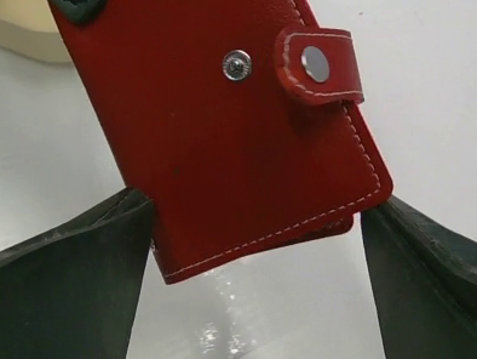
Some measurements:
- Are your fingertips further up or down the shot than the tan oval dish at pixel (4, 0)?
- The fingertips are further down in the shot.
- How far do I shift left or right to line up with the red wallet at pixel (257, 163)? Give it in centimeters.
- Should be 0.1 cm right.
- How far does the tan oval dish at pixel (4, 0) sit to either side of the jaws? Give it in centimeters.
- Roughly 18.8 cm left.
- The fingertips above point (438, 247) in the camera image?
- Yes.
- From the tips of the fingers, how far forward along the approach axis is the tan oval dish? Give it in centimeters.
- Something like 22.5 cm.
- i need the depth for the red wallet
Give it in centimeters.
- 13.5 cm from the camera.
